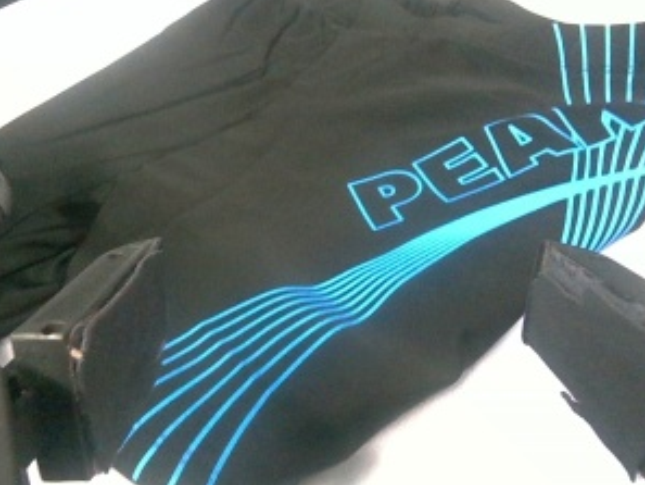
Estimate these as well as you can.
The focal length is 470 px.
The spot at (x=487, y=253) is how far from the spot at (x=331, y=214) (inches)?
about 2.9 inches
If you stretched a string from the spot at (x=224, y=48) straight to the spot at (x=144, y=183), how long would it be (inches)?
about 5.4 inches
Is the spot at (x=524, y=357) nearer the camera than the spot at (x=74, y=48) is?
yep
